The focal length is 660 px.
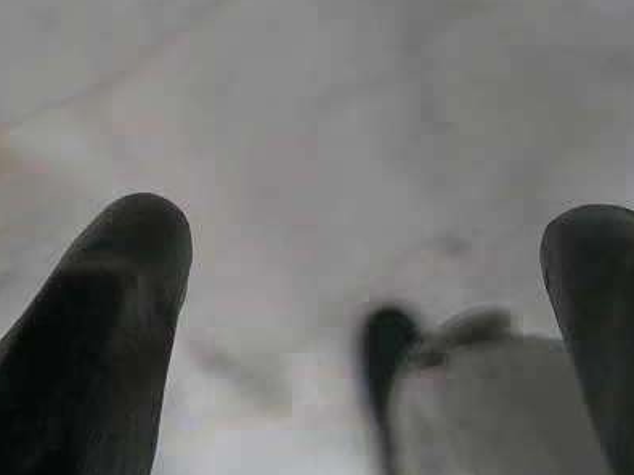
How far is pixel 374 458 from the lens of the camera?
698 millimetres

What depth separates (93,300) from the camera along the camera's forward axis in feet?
0.228

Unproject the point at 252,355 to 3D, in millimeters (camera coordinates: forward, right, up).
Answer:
(680, -65, -121)

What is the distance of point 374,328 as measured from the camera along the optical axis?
67.3 centimetres

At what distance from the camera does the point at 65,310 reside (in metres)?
0.068

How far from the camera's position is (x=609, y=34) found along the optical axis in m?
0.744

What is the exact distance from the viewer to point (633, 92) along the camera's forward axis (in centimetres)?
74.5

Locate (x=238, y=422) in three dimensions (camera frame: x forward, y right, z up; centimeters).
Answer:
(68.8, -8.1, -19.1)

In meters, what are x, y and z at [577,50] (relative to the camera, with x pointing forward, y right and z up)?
(0.739, 0.302, 0.217)

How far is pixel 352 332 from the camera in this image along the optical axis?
0.677 meters

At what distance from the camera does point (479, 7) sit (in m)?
0.729

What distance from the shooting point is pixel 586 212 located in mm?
101

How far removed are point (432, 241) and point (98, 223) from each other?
1.962ft

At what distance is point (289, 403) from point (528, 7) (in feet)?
1.700

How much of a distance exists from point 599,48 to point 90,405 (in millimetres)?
801
